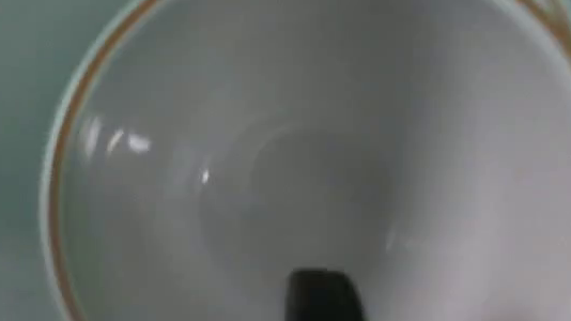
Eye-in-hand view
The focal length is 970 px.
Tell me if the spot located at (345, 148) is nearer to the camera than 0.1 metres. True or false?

False.

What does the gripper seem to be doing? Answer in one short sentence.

It seems to be held over a pale round dish, but the exact task isn't clear.

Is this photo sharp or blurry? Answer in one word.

Blurry

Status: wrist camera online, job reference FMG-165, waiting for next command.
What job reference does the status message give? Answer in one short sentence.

The job reference is FMG-165.

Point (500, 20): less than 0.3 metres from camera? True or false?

True.

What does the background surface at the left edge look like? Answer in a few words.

A plain grey-green surface

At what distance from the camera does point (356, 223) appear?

Around 0.204 metres.

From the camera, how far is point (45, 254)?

It's 0.195 metres away.

